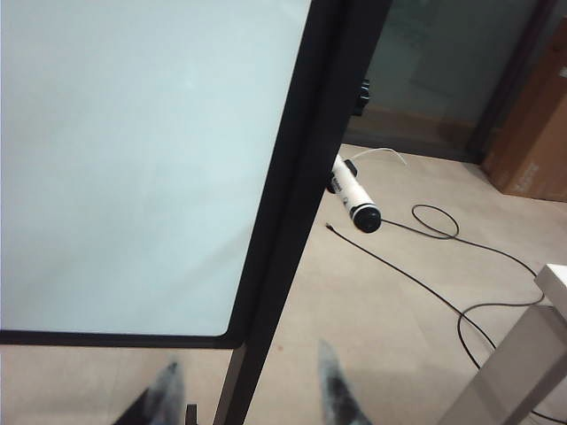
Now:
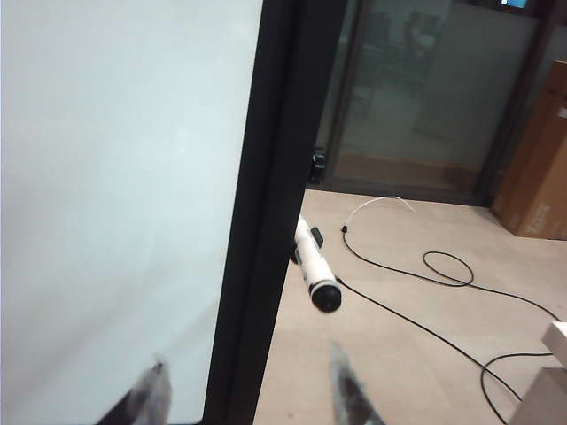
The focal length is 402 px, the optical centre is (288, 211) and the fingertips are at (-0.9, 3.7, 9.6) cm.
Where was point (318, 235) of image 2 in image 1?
[352, 166]
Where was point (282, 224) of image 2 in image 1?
[325, 152]
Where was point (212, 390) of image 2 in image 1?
[238, 308]
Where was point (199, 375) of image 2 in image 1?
[227, 294]
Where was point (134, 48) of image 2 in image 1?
out of view
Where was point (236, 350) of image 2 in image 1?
[265, 271]
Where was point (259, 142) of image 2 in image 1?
[311, 67]
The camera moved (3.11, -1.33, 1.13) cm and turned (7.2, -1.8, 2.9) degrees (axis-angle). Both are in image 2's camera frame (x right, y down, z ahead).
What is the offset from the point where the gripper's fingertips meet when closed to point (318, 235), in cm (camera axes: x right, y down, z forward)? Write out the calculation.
In image 1: (352, 166)
Lens distortion: small
Corrected for the turn = (352, 166) rotated by (-7.2, 1.8, -2.9) degrees = (363, 213)
Shift in x = 363 - 318 = 45 px
Pixels from centre = 363 - 288 = 75 px
Depth = (focal length · move right - pixels from centre · move ahead) / shift = (402 · 3.11 - 75 · 1.13) / 45 = (1250.22 - 84.75) / 45 = 1165.47 / 45 = 25.9 cm
Right of the camera = (x - centre x) · depth / focal length = (318 - 288) · 25.9 / 402 = 1.9 cm
Down from the camera = (y - centre y) · depth / focal length = (235 - 211) · 25.9 / 402 = 1.5 cm
From the fingertips = (right, down, depth) - fingertips = (1.9, 1.5, 25.9) - (-0.9, 3.7, 9.6) = (2.8, -2.2, 16.3) cm
Would closing now pinch that exact spot? no
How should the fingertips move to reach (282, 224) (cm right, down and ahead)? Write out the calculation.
In image 1: (325, 152)
Lens distortion: small
Corrected for the turn = (325, 152) rotated by (-7.2, 1.8, -2.9) degrees = (336, 201)
Shift in x = 336 - 282 = 54 px
Pixels from centre = 336 - 288 = 48 px
Depth = (focal length · move right - pixels from centre · move ahead) / shift = (402 · 3.11 - 48 · 1.13) / 54 = (1250.22 - 54.24) / 54 = 1195.98 / 54 = 22.1 cm
Right of the camera = (x - centre x) · depth / focal length = (282 - 288) · 22.1 / 402 = -0.3 cm
Down from the camera = (y - centre y) · depth / focal length = (224 - 211) · 22.1 / 402 = 0.7 cm
From the fingertips = (right, down, depth) - fingertips = (-0.3, 0.7, 22.1) - (-0.9, 3.7, 9.6) = (0.6, -3.0, 12.5) cm
Would closing now pinch that exact spot? no
